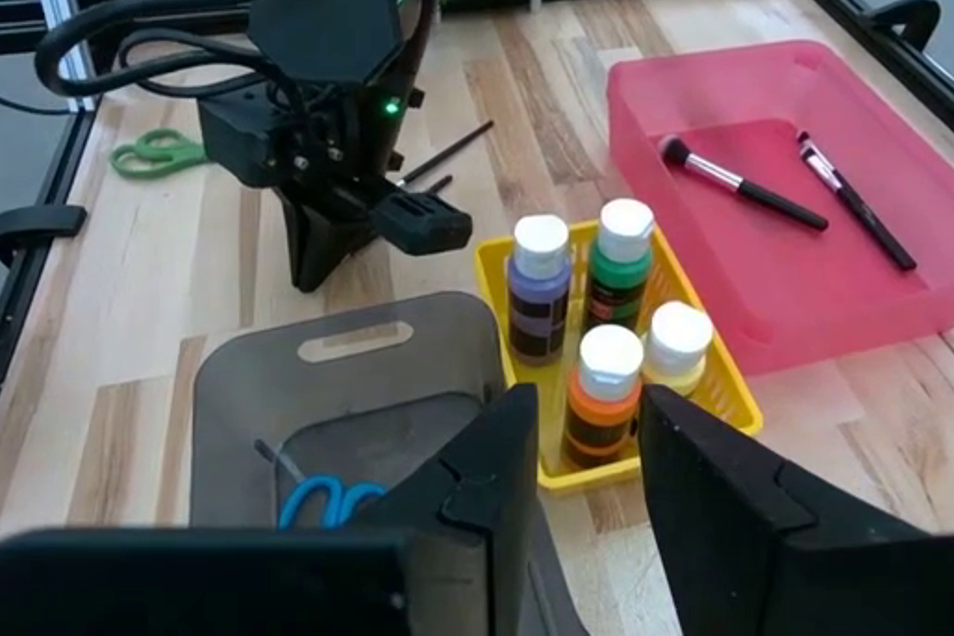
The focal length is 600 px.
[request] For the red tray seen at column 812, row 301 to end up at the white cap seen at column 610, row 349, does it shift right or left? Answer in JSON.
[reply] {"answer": "left"}
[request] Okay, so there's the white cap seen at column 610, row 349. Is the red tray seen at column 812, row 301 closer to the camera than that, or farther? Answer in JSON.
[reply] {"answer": "farther"}
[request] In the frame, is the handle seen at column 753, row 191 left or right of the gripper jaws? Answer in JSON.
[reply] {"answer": "right"}
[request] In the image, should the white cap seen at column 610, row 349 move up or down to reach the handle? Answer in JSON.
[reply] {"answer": "up"}
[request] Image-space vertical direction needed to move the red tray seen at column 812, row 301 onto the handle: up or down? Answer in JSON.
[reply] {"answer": "up"}
